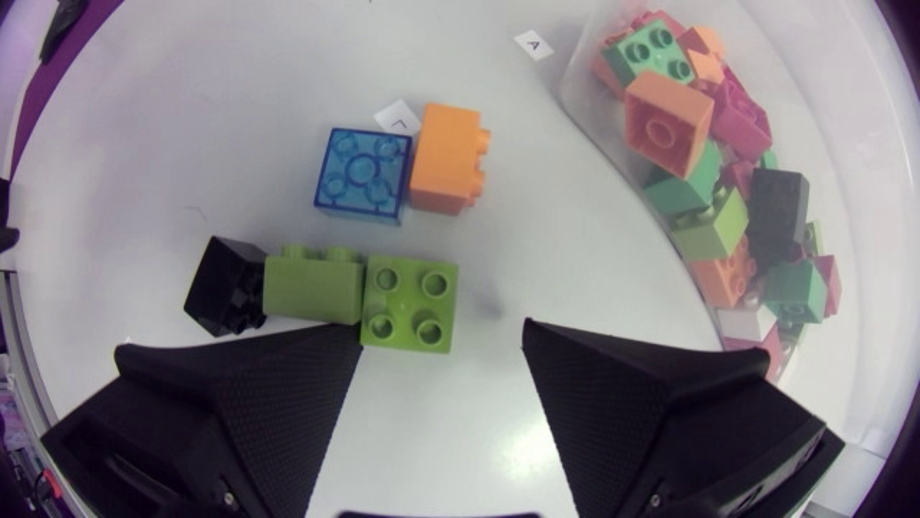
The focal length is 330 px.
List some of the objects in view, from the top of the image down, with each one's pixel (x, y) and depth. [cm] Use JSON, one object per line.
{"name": "red toy block", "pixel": [647, 17], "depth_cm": 6.5}
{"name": "small white paper label", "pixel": [531, 42], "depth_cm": 14.5}
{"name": "teal green toy block", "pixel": [654, 48], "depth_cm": 7.2}
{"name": "small white paper label", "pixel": [396, 118], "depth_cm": 13.5}
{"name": "orange toy block", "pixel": [667, 121], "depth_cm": 8.8}
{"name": "blue translucent toy block", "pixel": [364, 176], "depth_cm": 11.3}
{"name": "orange toy block", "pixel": [446, 177], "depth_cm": 10.2}
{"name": "teal green toy block", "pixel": [670, 194], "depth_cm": 11.3}
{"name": "lime green toy block", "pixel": [715, 232], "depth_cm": 10.0}
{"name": "teal green toy block", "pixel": [299, 282], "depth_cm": 9.5}
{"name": "teal green toy block", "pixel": [408, 304], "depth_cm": 10.8}

